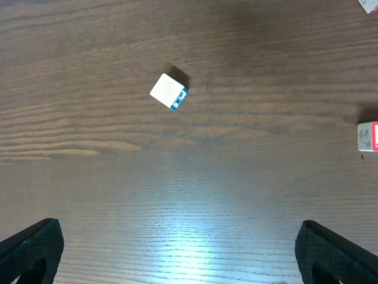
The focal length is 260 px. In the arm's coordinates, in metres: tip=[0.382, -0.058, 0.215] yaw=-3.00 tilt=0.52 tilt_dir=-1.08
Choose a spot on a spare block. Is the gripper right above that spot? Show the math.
Spare block: at (168, 90)
Going straight down, the gripper lands at: (210, 176)
Gap right in the image ~ -0.046 m
Gap up in the image ~ 0.101 m
Image right, in the arm's axes = (cos(yaw), sin(yaw)) = (cos(-3.00), sin(-3.00)) = (-0.990, -0.141)
Image up, in the arm's axes = (-sin(yaw), cos(yaw)) = (0.141, -0.990)
Move = gap right * image right + gap up * image up = -0.046 * (-0.990, -0.141) + 0.101 * (0.141, -0.990) = (0.060, -0.094) m
Target = tip + move = (0.382, -0.058) + (0.060, -0.094) = (0.442, -0.152) m
Distance to move = sqrt(0.060**2 + (-0.094)**2) = 0.112 m
Lined up (within 0.02 m)? 0.112 >= 0.02, so no
